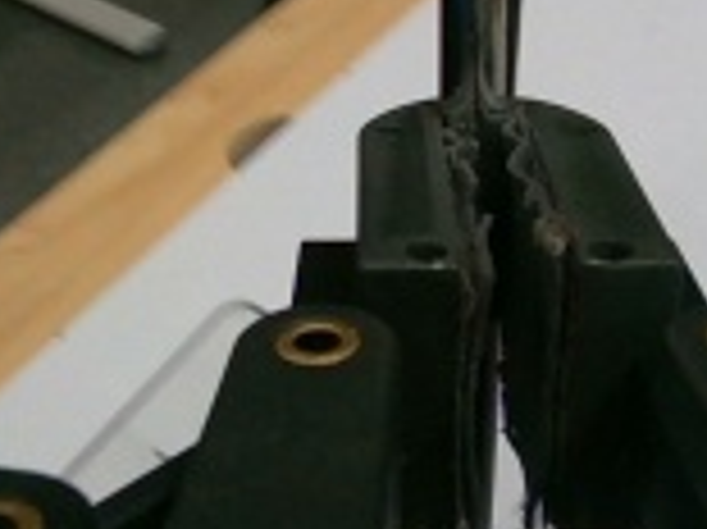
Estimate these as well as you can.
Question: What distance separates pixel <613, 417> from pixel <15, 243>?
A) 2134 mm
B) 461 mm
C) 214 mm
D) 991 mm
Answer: B)

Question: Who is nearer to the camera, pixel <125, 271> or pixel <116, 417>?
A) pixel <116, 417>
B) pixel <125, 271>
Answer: A)

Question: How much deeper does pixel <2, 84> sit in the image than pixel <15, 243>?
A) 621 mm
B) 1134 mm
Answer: B)

